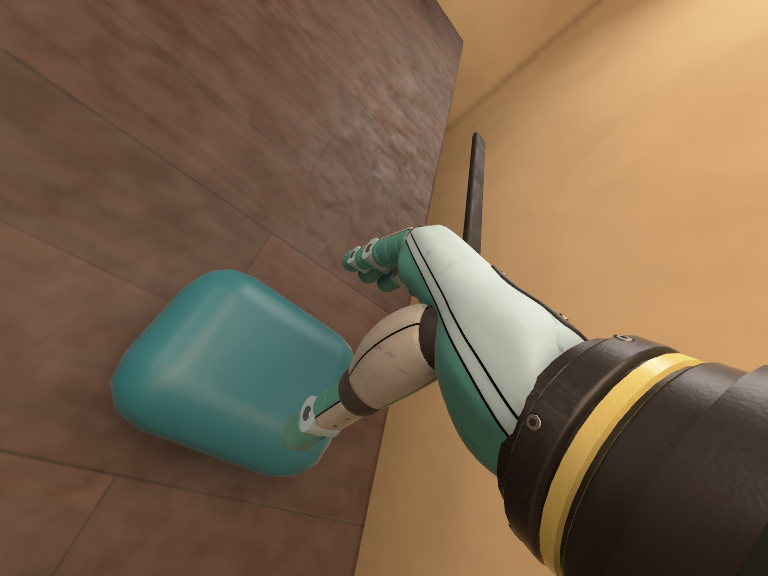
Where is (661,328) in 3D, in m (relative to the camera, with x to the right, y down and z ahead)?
(0.555, 0.081, 0.586)

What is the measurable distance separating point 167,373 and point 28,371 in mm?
104

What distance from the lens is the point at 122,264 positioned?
0.839 ft

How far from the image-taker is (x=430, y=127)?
2.544 ft

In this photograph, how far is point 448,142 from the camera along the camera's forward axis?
2022 millimetres

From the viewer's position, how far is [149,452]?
0.23 metres

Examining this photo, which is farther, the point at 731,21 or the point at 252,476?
the point at 731,21

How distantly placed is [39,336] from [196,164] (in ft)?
0.69

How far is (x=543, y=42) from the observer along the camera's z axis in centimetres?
167.7

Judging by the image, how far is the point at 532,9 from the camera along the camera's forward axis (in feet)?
5.19

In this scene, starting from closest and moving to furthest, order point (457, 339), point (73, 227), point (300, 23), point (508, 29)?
point (457, 339) → point (73, 227) → point (300, 23) → point (508, 29)

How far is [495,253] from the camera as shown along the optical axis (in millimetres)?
1064

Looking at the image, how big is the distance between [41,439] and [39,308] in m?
0.09

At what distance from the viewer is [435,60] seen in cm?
97.0

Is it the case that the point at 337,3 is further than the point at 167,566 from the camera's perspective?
Yes

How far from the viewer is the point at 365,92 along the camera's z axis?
0.61 metres

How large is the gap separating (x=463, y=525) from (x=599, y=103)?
1.43 metres

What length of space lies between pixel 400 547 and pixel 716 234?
100.8 centimetres

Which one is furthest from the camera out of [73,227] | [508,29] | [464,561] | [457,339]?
[508,29]

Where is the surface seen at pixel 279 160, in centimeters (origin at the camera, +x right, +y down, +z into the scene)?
(-14.5, -17.7, 40.7)

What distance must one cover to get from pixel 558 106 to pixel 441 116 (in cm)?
78.1

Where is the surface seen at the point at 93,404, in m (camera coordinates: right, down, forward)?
(-0.217, 0.087, 0.218)

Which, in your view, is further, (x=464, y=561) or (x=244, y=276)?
(x=464, y=561)
